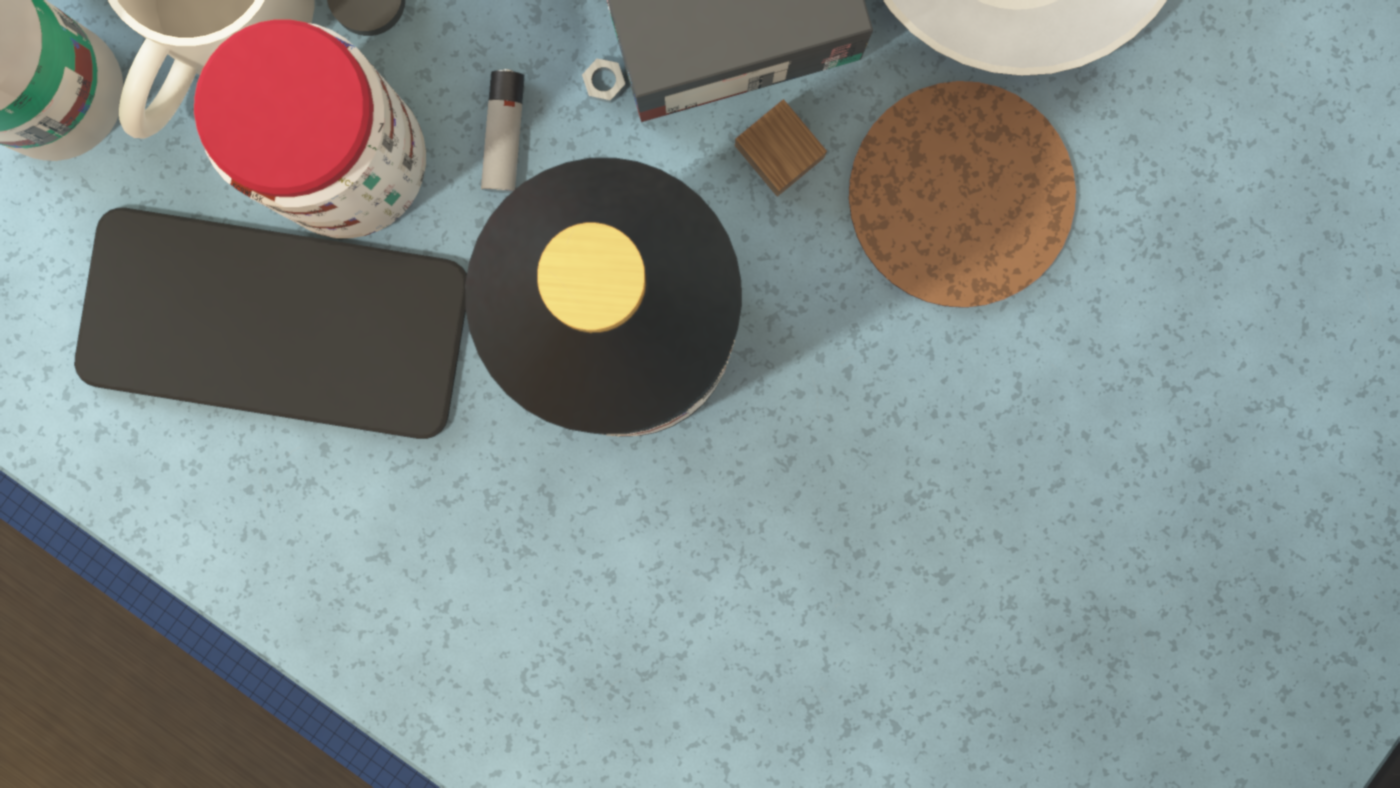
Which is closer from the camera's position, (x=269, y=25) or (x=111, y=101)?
(x=269, y=25)

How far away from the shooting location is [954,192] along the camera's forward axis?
922 mm

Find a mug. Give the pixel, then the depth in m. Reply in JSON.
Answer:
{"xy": [184, 50], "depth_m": 0.854}

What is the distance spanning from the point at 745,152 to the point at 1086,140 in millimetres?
146

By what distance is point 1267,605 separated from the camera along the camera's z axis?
922mm

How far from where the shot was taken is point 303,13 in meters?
0.909

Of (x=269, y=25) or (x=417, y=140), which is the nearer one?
(x=269, y=25)

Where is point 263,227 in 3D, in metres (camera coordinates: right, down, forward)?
(-0.185, -0.071, 0.926)

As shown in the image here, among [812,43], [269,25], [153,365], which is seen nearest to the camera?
[269,25]

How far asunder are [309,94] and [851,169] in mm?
251

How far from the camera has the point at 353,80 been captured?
30.69 inches

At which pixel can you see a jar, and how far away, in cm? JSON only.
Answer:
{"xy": [309, 128], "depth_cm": 77.9}

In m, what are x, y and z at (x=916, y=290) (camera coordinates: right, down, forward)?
(0.091, -0.044, 0.921)

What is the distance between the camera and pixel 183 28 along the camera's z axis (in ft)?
3.030

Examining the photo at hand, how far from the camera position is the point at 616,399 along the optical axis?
0.672 meters

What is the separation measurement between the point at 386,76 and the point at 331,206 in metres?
0.128

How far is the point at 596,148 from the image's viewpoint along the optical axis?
926 mm

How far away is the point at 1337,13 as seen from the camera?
0.927m

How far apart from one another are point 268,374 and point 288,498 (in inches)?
2.10
